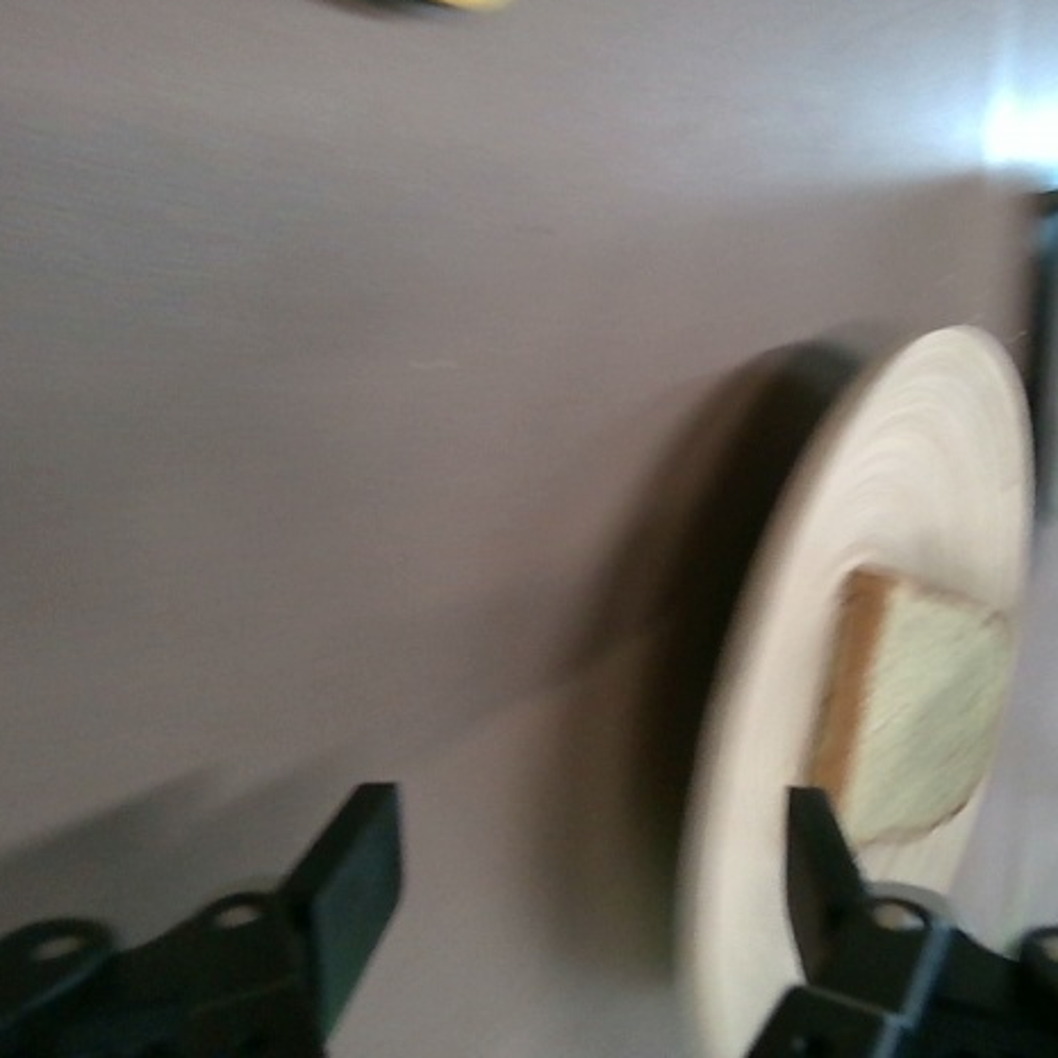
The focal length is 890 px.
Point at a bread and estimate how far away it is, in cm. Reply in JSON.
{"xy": [908, 715], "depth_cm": 35.3}
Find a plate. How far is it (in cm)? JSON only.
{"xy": [915, 476], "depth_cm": 35.5}
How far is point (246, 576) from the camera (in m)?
0.16
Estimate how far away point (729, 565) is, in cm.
30.0
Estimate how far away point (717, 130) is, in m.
0.26
